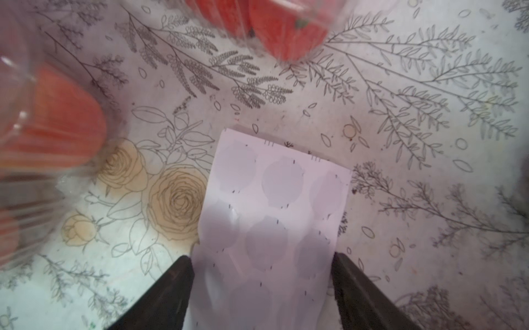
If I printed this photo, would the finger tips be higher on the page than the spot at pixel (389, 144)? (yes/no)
No.
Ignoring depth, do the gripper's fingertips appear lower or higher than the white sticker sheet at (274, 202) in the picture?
Lower.
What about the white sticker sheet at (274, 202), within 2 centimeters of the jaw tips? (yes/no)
No.
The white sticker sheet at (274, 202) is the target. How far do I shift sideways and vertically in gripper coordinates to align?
Right 0.6 centimeters; up 2.6 centimeters.
